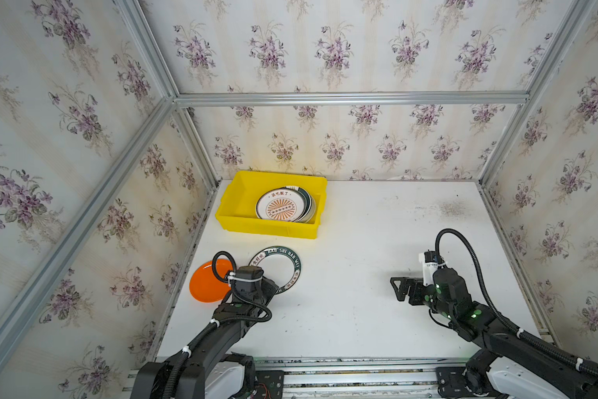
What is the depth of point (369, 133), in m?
1.140
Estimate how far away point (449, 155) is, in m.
1.218
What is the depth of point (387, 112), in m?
1.078
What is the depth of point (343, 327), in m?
0.847
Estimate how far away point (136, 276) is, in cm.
80.7
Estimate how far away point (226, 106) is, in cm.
105.4
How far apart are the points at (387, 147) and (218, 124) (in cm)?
68.0
